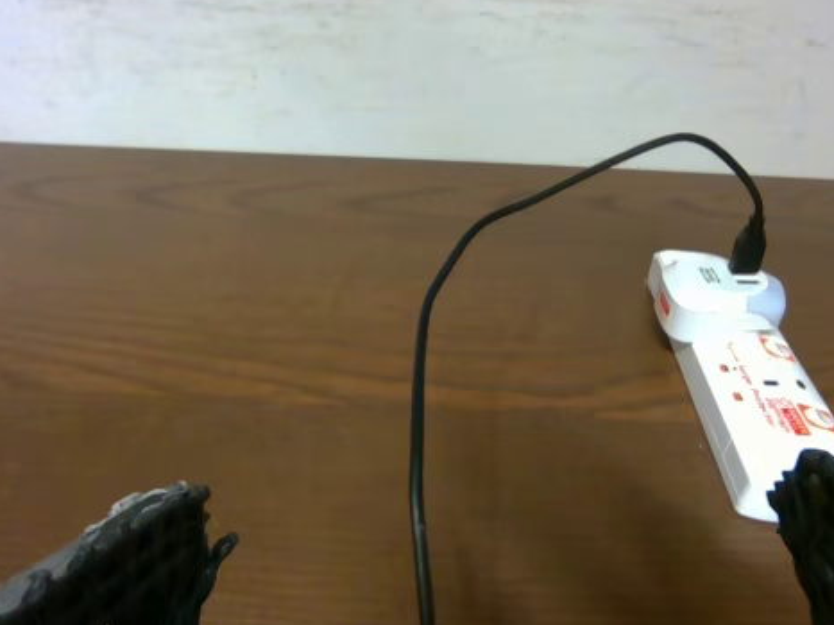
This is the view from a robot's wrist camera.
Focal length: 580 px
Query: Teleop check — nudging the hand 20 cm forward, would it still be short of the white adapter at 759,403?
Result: no
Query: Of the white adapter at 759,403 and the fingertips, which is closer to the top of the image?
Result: the white adapter at 759,403
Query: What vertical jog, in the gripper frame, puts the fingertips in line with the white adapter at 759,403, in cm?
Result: down 9.1 cm
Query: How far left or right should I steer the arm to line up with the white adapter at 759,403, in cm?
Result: right 14.0 cm
